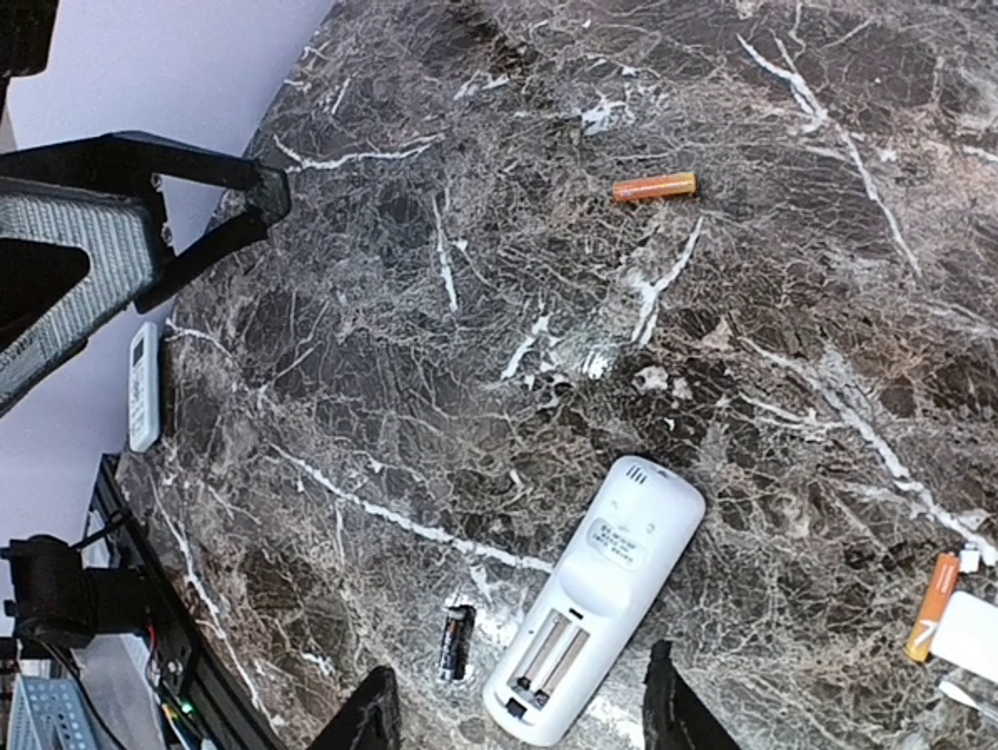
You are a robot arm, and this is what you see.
Question: Would a small move of the gripper to the camera's left take it farther from the open-backed white plastic remote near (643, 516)?
Answer: Yes.

Question: If this photo were flipped upside down, would the open-backed white plastic remote appear above the small orange cylindrical battery near (685, 182)?
Answer: Yes.

